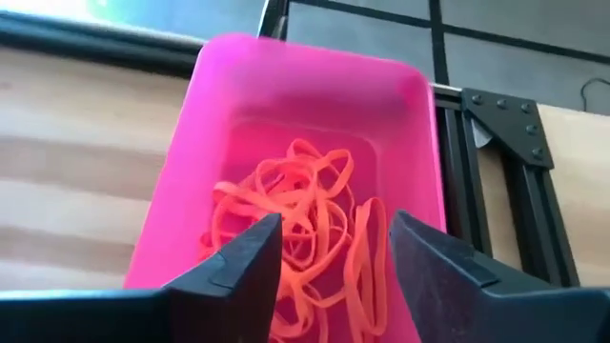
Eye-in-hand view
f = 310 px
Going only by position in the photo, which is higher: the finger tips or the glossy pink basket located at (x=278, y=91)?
the glossy pink basket located at (x=278, y=91)
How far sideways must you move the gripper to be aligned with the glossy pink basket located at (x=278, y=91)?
left: 3.1 cm
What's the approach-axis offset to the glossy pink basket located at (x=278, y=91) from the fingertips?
10.3 cm
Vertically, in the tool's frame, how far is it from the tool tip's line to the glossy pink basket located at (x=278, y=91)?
up: 3.5 cm
